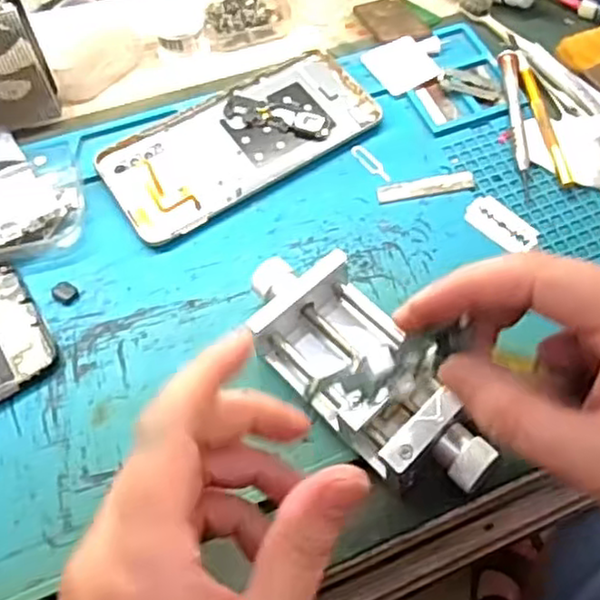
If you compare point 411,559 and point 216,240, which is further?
point 411,559

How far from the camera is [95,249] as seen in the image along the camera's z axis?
0.393 m

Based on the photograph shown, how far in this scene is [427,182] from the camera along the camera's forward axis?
0.396 meters

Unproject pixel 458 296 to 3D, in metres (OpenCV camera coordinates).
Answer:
(0.055, -0.002, 0.239)

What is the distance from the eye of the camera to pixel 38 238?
1.298 feet

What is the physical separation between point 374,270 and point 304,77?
14.8 cm

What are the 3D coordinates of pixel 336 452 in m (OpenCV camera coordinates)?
(0.018, 0.066, 0.328)

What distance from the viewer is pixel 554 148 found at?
1.293 ft

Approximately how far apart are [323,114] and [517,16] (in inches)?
6.86

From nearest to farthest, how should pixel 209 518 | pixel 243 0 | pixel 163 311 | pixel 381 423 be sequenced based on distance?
1. pixel 209 518
2. pixel 381 423
3. pixel 163 311
4. pixel 243 0

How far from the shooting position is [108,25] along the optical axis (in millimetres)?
466

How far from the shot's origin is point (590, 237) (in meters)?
0.369

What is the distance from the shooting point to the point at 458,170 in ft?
1.318

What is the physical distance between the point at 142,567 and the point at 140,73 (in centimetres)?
34.8

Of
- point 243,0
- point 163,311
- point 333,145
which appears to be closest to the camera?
point 163,311

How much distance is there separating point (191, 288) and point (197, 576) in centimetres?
17.6

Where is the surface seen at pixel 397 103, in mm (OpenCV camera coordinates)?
(62, -126, 431)

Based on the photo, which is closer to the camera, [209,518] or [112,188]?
[209,518]

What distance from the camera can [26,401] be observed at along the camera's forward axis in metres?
0.354

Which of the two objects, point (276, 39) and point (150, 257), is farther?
point (276, 39)

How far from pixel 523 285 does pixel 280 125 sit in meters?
0.237

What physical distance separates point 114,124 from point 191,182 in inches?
2.85

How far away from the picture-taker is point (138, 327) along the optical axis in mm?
369
